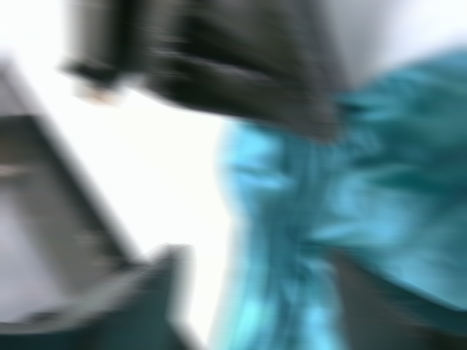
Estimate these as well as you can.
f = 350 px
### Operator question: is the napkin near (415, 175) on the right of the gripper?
Yes

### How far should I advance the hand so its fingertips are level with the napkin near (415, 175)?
Approx. 27 mm.

